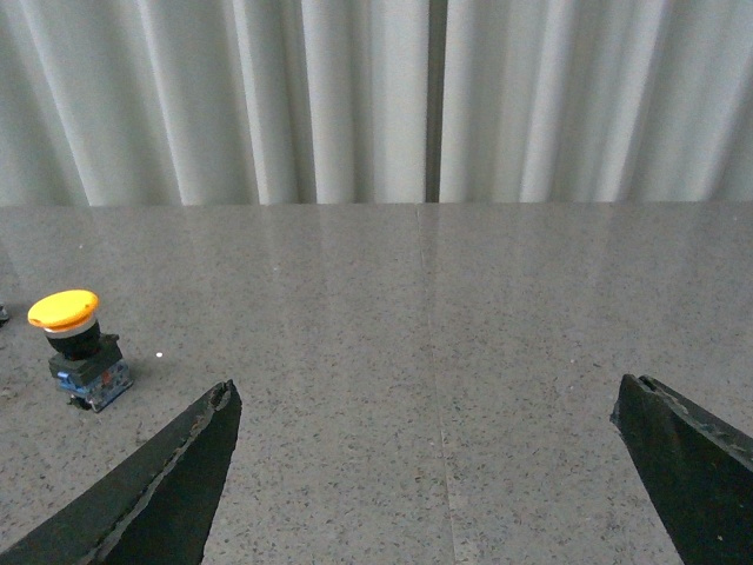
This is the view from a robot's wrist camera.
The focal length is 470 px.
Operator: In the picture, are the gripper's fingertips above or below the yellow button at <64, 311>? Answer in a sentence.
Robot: In the picture, the gripper's fingertips are below the yellow button at <64, 311>.
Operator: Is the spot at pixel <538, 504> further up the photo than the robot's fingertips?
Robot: No.
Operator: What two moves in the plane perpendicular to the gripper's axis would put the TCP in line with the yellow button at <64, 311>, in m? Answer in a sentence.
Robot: Aligning the claw with the yellow button at <64, 311> in the gripper's own frame takes 0.201 m to the left and 0.086 m down.
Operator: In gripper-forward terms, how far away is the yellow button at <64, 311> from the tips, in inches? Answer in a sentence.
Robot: To be level with the yellow button at <64, 311>, the gripper must still advance 6.5 in.
